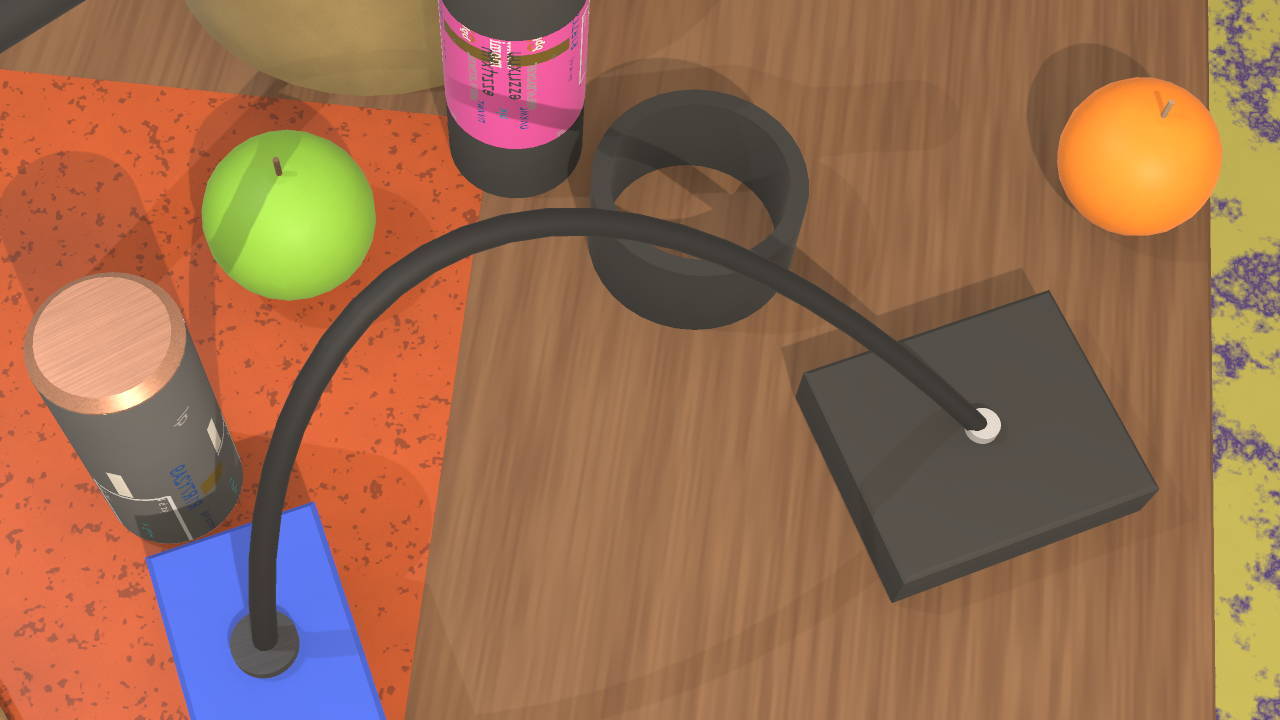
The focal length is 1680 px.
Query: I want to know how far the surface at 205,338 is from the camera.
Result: 70.7cm
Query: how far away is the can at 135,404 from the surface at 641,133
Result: 26.2cm
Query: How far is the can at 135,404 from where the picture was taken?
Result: 55.2cm
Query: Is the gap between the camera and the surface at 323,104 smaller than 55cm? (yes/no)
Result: no
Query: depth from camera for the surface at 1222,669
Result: 157.3cm
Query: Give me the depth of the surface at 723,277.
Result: 68.3cm
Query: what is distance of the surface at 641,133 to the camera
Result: 72.1cm
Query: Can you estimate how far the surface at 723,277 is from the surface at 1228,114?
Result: 134.3cm
